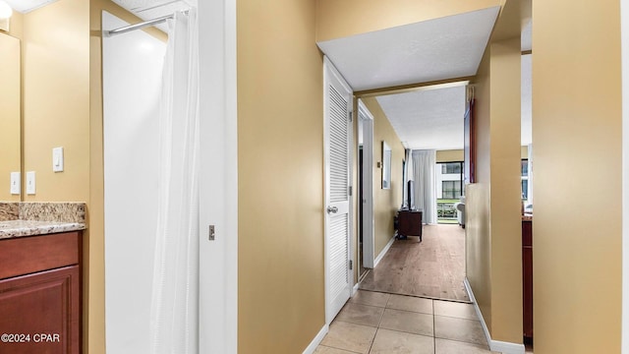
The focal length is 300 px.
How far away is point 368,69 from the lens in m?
2.56

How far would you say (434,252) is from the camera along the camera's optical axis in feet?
16.5

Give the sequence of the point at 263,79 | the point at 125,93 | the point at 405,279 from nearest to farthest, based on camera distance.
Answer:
the point at 263,79
the point at 125,93
the point at 405,279

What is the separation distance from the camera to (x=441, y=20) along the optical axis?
1.81 meters

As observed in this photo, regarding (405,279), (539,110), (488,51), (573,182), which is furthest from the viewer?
(405,279)

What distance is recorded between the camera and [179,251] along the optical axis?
1.29m

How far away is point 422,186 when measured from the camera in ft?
30.8

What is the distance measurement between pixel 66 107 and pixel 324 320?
6.90 feet

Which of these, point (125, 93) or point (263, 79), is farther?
point (125, 93)

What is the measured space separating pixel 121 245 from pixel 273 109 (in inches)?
45.7

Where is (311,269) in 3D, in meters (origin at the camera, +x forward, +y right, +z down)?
(1.99, -0.02, 0.62)

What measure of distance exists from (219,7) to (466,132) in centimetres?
268

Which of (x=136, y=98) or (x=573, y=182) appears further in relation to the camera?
(x=136, y=98)

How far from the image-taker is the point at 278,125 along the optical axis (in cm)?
161

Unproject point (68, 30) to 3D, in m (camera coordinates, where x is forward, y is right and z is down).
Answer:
(1.61, -1.33, -0.79)

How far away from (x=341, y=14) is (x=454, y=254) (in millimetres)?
4236

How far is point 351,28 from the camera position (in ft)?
6.55

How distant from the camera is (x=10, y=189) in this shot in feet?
5.66

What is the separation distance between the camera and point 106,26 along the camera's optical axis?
1.63 meters

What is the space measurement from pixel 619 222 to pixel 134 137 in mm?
2114

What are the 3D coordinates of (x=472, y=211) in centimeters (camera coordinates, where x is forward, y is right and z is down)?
(282, 149, 33)

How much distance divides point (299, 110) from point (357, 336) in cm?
167

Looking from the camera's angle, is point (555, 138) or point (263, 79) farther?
point (263, 79)
